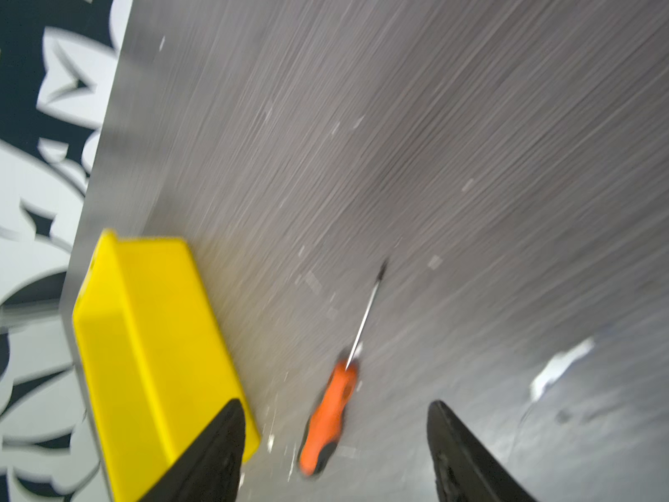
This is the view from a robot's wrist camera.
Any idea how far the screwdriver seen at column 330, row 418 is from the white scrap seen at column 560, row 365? 14.5 cm
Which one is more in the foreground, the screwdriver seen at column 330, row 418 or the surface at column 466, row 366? The surface at column 466, row 366
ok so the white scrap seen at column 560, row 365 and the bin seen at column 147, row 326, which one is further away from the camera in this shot The bin
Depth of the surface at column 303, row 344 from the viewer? 23.0 cm
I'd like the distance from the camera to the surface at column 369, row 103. 17.7 cm
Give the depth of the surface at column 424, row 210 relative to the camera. 16.1 cm
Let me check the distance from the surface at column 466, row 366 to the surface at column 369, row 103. 15.8 cm
